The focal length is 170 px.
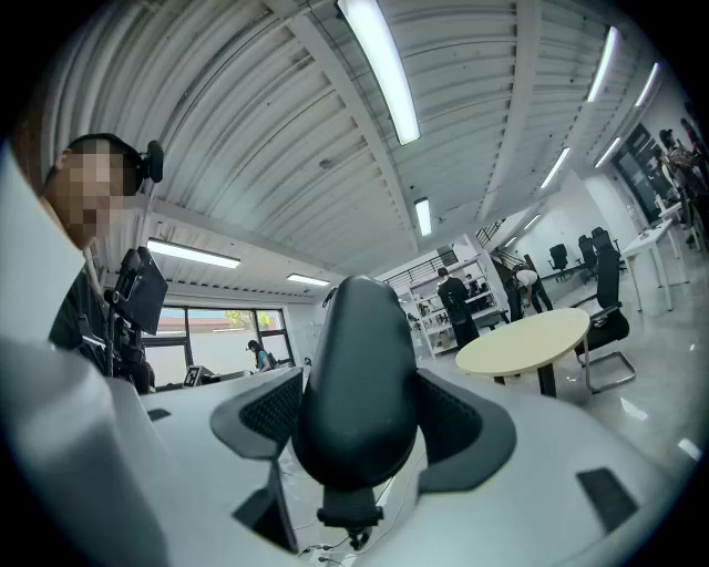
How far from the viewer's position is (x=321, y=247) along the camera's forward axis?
2980 millimetres

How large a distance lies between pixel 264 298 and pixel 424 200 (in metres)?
4.085

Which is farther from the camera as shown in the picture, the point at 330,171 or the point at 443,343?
the point at 443,343

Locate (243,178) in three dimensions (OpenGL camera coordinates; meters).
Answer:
(-1.144, 1.068, -1.290)

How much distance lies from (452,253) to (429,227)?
24.223 feet

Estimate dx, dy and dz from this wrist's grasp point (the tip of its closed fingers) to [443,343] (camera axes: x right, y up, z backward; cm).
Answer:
(190.9, -123.2, -329.9)

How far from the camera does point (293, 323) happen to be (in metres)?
4.516

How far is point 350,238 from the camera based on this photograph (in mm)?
3006

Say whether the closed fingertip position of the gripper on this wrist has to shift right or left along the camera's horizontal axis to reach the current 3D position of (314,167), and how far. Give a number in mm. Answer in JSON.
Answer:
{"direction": "left", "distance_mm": 457}

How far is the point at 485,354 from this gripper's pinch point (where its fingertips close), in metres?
1.322

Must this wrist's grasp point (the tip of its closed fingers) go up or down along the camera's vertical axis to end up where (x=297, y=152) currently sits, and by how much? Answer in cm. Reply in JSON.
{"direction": "up", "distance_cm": 131.8}

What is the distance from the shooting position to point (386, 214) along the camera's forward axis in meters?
2.636

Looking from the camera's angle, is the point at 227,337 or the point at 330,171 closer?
the point at 330,171

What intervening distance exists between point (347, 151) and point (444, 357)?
411.2 centimetres

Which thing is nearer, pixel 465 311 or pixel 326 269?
pixel 465 311

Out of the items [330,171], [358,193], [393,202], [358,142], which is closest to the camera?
[358,142]

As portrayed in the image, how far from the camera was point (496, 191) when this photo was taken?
246.1cm

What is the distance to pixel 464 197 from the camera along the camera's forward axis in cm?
271.8

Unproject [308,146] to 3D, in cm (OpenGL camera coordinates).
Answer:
(-46.8, 130.8, -125.7)

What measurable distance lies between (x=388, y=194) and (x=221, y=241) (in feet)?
8.073

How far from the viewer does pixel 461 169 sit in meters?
2.014

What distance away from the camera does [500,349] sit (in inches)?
36.82

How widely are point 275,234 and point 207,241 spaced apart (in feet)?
3.160

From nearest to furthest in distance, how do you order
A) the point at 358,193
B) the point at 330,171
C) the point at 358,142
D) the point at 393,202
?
1. the point at 358,142
2. the point at 330,171
3. the point at 358,193
4. the point at 393,202

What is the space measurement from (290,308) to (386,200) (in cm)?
386.5

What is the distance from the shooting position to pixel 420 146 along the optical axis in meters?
1.545

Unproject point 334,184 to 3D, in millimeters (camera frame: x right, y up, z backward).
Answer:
(-292, 1208, -1781)
